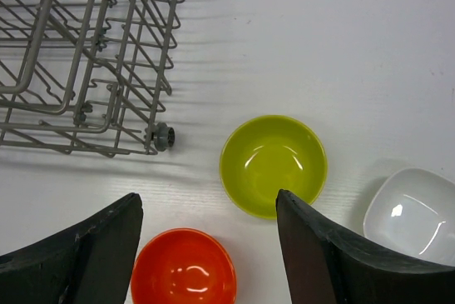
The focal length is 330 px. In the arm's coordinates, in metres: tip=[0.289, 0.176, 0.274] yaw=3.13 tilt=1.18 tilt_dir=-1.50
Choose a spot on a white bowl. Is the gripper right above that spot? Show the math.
White bowl: pixel (421, 215)
Spot straight below the gripper: (257, 235)
Offset right in the image ≈ 0.177 m
Offset up in the image ≈ 0.016 m
Image right, in the arm's axes = (cos(yaw), sin(yaw)) = (cos(3.13), sin(3.13)) = (-1.000, 0.012)
Image up, in the arm's axes = (-sin(yaw), cos(yaw)) = (-0.012, -1.000)
Move = offset right · image right + offset up · image up = 0.177 · (-1.000, 0.012) + 0.016 · (-0.012, -1.000) = (-0.177, -0.014) m
New position = tip + move = (0.289, 0.176) + (-0.177, -0.014) = (0.112, 0.162) m
Distance to move = √((-0.177)² + (-0.014)²) = 0.178 m
Lined up (within 0.02 m)? 0.178 ≥ 0.02, so no
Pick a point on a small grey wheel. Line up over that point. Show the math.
Small grey wheel: pixel (164, 133)
Spot straight below the gripper: (257, 235)
Offset right in the image ≈ -0.101 m
Offset up in the image ≈ 0.117 m
Image right, in the arm's axes = (cos(yaw), sin(yaw)) = (cos(3.13), sin(3.13)) = (-1.000, 0.012)
Image up, in the arm's axes = (-sin(yaw), cos(yaw)) = (-0.012, -1.000)
Move = offset right · image right + offset up · image up = -0.101 · (-1.000, 0.012) + 0.117 · (-0.012, -1.000) = (0.100, -0.118) m
New position = tip + move = (0.289, 0.176) + (0.100, -0.118) = (0.389, 0.058) m
Distance to move = √(0.100² + (-0.118)²) = 0.155 m
Lined up before moving (within 0.02 m)? 0.155 ≥ 0.02, so no
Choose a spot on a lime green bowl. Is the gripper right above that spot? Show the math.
Lime green bowl: pixel (273, 152)
Spot straight below the gripper: (257, 235)
Offset right in the image ≈ 0.024 m
Offset up in the image ≈ 0.094 m
Image right, in the arm's axes = (cos(yaw), sin(yaw)) = (cos(3.13), sin(3.13)) = (-1.000, 0.012)
Image up, in the arm's axes = (-sin(yaw), cos(yaw)) = (-0.012, -1.000)
Move = offset right · image right + offset up · image up = 0.024 · (-1.000, 0.012) + 0.094 · (-0.012, -1.000) = (-0.025, -0.094) m
New position = tip + move = (0.289, 0.176) + (-0.025, -0.094) = (0.264, 0.082) m
Distance to move = √((-0.025)² + (-0.094)²) = 0.097 m
Lined up (within 0.02 m)? 0.097 ≥ 0.02, so no
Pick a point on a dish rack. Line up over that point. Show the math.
Dish rack: pixel (66, 54)
Spot straight below the gripper: (257, 235)
Offset right in the image ≈ -0.265 m
Offset up in the image ≈ 0.260 m
Image right, in the arm's axes = (cos(yaw), sin(yaw)) = (cos(3.13), sin(3.13)) = (-1.000, 0.012)
Image up, in the arm's axes = (-sin(yaw), cos(yaw)) = (-0.012, -1.000)
Move = offset right · image right + offset up · image up = -0.265 · (-1.000, 0.012) + 0.260 · (-0.012, -1.000) = (0.262, -0.263) m
New position = tip + move = (0.289, 0.176) + (0.262, -0.263) = (0.551, -0.087) m
Distance to move = √(0.262² + (-0.263)²) = 0.371 m
Lined up before moving (within 0.02 m)? 0.371 ≥ 0.02, so no
